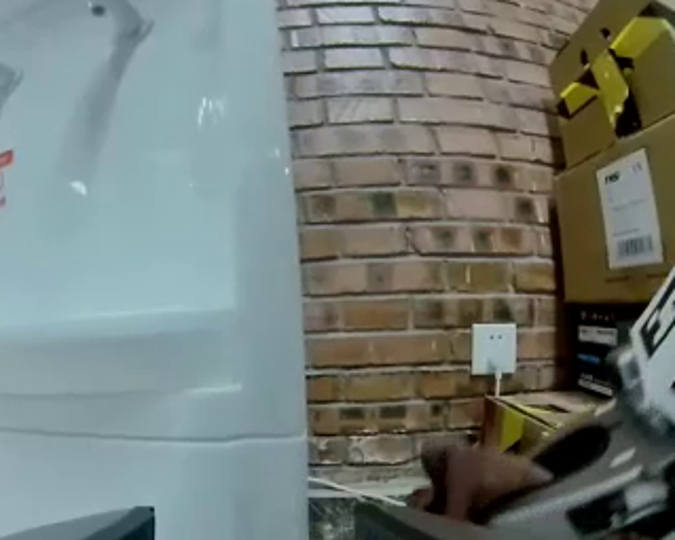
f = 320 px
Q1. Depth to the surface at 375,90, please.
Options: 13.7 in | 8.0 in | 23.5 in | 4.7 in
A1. 23.5 in

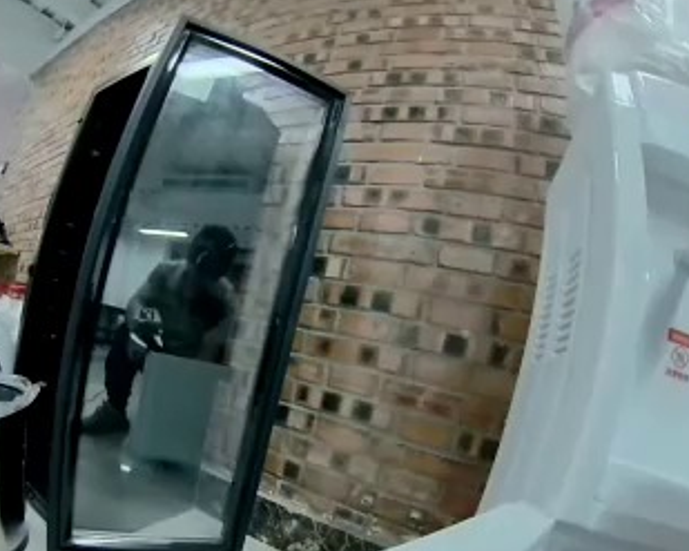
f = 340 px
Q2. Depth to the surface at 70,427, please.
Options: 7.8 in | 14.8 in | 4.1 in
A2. 14.8 in

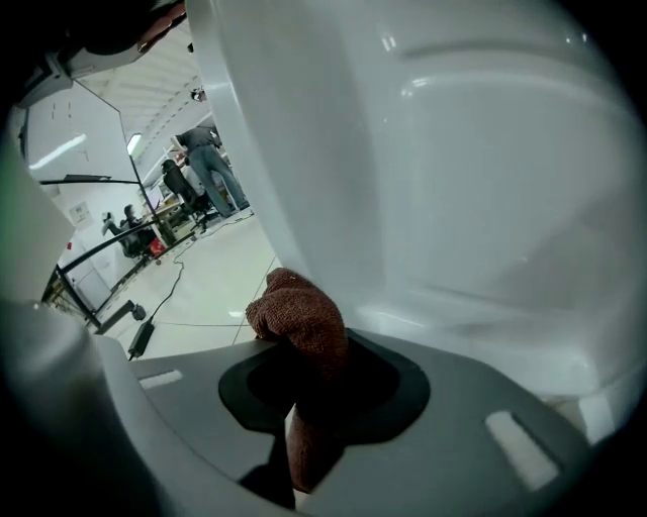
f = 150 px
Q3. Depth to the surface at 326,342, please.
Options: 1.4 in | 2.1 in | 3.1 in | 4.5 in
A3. 3.1 in

